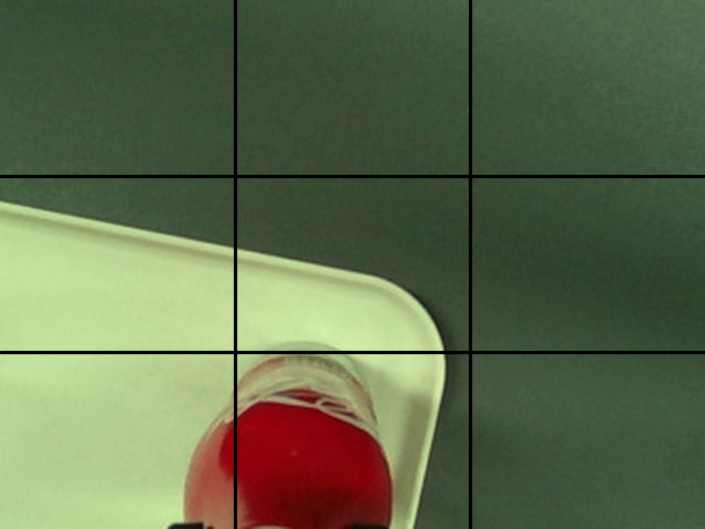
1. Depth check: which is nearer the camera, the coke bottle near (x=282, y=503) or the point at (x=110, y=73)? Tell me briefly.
Going with the coke bottle near (x=282, y=503).
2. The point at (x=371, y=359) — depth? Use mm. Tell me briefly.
Looks like 292 millimeters.
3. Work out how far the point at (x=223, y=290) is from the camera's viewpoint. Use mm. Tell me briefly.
About 291 millimeters from the camera.
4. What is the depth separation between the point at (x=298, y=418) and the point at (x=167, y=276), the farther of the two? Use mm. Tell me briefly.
Around 124 millimeters deeper.
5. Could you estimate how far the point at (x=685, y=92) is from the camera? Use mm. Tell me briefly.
297 millimeters or so.
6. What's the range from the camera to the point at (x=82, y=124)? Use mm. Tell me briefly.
Close to 292 millimeters.
